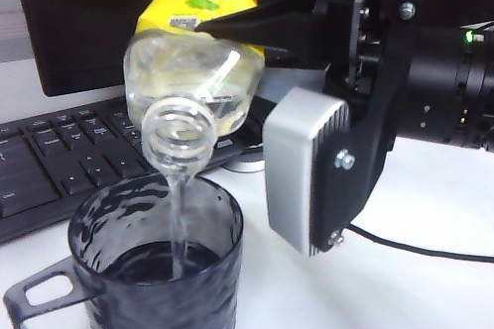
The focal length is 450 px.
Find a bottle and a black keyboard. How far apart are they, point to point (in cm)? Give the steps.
Bottle: at (191, 81), depth ≈ 20.1 cm
Black keyboard: at (35, 166), depth ≈ 33.8 cm
Difference in the image plane ≈ 15.2 cm
Depth difference = 33.8 − 20.1 = 13.7 cm
Total distance = √(difference in the image plane² + depth difference²) = √(15.2² + 13.7²) = 20.5 cm
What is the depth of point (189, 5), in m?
0.241
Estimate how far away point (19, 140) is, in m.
0.363
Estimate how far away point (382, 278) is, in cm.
31.9
